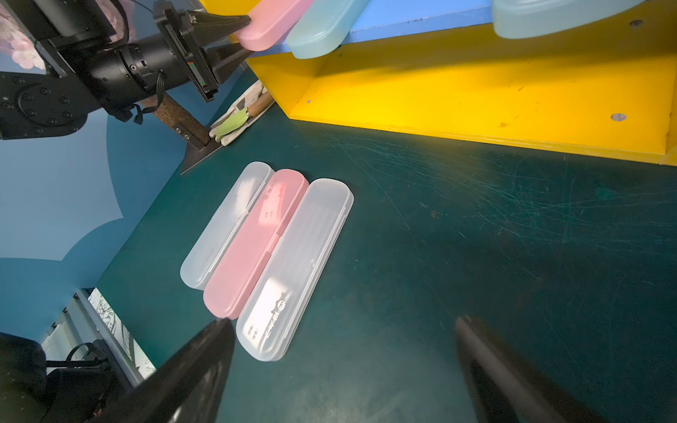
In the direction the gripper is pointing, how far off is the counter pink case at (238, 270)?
approx. 0.197 m
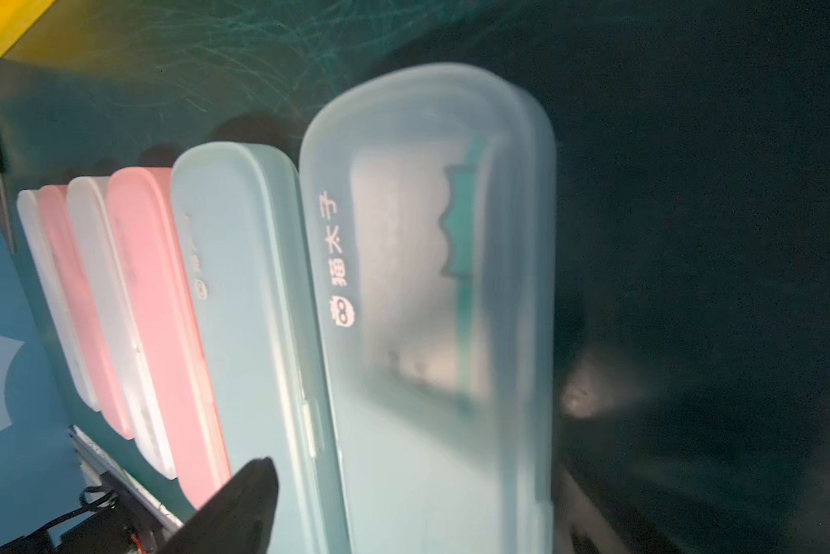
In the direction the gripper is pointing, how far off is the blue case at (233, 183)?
approx. 0.071 m
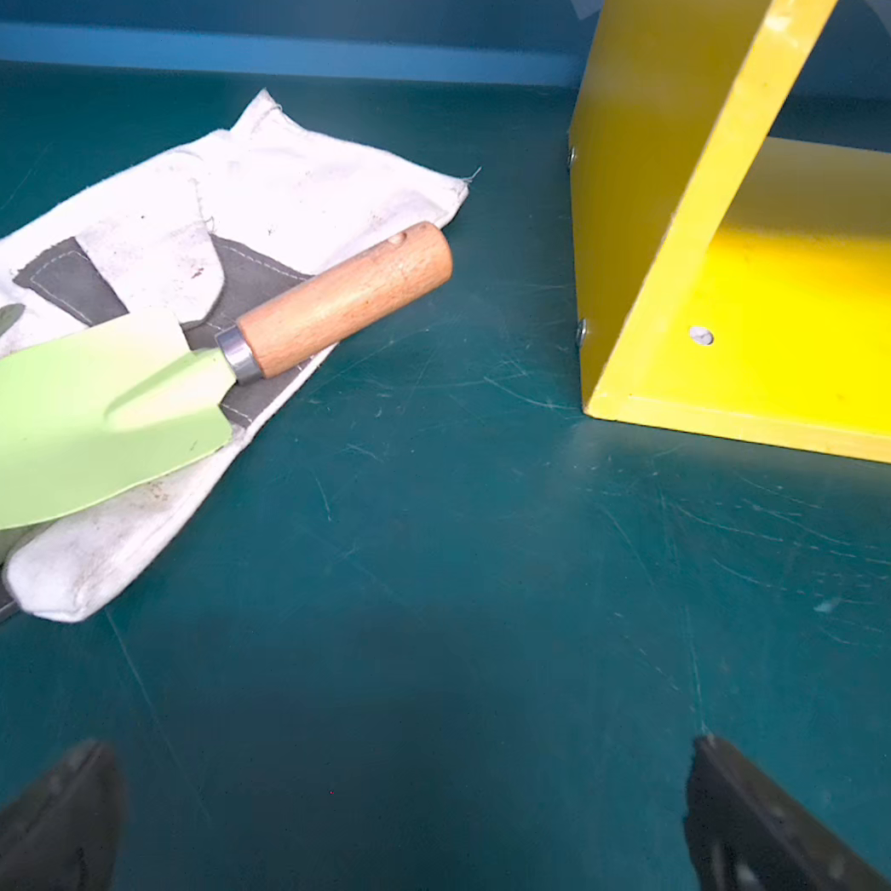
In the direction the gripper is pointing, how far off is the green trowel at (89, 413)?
approx. 0.104 m
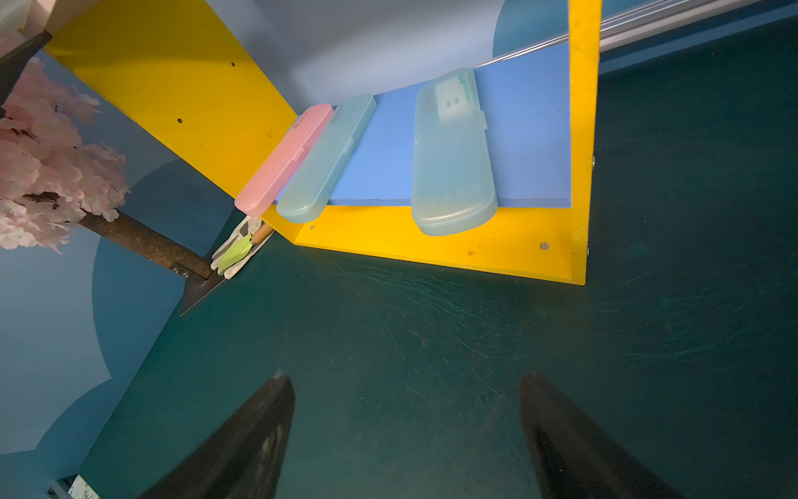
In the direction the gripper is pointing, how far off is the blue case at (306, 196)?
approx. 0.274 m
